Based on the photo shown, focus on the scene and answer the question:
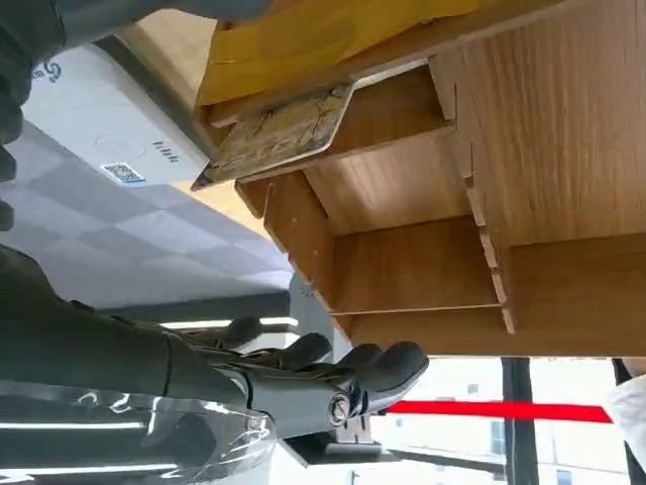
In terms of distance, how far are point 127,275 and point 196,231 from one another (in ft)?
4.24

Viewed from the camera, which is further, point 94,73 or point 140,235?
point 140,235

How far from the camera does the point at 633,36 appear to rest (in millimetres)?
165

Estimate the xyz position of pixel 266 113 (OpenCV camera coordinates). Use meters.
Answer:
(-0.022, -0.051, 0.172)

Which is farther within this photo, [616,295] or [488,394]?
[488,394]

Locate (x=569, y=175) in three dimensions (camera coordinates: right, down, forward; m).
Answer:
(0.117, -0.032, 0.210)

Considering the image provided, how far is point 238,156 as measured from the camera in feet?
0.50

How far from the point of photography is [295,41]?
0.17 meters

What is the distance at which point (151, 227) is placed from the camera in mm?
2498

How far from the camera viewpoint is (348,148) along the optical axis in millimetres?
175

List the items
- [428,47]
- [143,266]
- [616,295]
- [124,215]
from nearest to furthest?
1. [428,47]
2. [616,295]
3. [124,215]
4. [143,266]

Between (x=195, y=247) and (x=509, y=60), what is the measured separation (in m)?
2.70

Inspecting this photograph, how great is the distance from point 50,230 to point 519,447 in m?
3.49

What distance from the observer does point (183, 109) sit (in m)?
0.27

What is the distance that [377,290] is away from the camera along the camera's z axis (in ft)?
0.83

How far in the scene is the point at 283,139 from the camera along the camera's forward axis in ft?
0.47

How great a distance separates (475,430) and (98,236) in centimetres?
307.2

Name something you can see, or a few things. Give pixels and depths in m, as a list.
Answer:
- box [586, 130]: 0.193 m
- sensor [97, 120]: 0.255 m
- patterned card [279, 136]: 0.147 m
